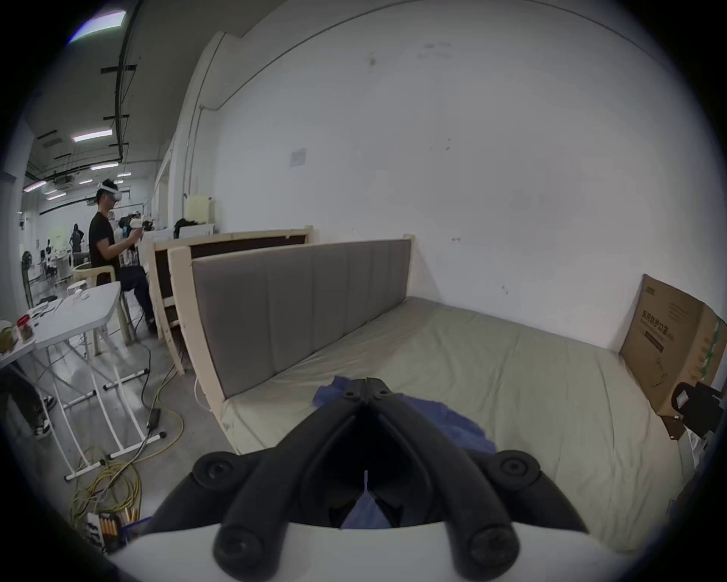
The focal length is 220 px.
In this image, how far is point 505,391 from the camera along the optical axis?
0.52 m

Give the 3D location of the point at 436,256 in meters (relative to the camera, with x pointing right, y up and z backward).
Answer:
(0.431, 0.213, -1.227)

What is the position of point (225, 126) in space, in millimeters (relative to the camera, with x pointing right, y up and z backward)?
(-2254, 2691, -2324)

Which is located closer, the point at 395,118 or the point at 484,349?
the point at 484,349

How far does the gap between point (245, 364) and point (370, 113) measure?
1.66m

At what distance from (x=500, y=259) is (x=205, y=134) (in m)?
4.70

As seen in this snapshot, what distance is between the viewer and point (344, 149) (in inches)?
53.90

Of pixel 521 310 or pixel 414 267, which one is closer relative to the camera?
pixel 521 310

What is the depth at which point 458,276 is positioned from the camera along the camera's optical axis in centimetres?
117.7

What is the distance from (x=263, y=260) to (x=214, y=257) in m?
0.12

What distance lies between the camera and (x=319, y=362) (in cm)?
65.0

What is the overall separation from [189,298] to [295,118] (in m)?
2.06

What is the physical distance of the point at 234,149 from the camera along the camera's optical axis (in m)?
2.20

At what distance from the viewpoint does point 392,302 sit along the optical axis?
3.811ft

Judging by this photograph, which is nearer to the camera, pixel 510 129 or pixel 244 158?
pixel 510 129

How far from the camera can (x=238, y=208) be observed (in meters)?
2.31

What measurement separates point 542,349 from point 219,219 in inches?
153.40

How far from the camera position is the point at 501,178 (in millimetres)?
904

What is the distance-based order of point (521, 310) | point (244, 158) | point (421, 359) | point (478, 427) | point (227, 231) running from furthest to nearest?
point (227, 231), point (244, 158), point (521, 310), point (421, 359), point (478, 427)

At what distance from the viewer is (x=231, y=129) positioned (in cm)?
222.3

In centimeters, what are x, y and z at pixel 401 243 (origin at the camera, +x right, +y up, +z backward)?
(20.3, 26.0, -111.2)

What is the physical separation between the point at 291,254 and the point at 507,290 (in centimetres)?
110.9

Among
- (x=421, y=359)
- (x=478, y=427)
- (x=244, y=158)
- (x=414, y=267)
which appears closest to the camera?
(x=478, y=427)
